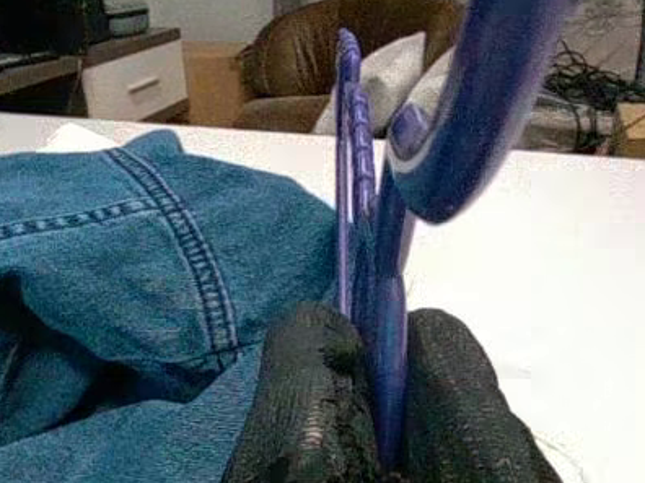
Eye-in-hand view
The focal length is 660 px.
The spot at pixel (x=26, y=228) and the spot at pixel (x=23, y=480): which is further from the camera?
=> Probably the spot at pixel (x=26, y=228).
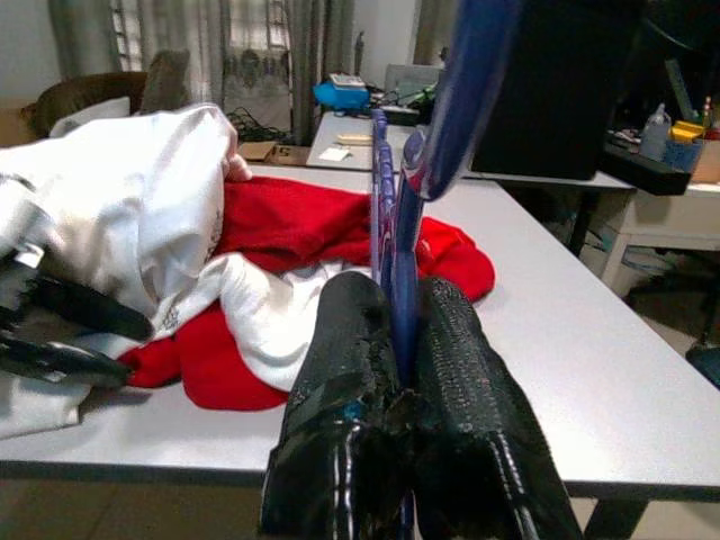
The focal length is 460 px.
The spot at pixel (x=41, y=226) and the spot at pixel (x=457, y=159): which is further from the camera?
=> Probably the spot at pixel (x=41, y=226).
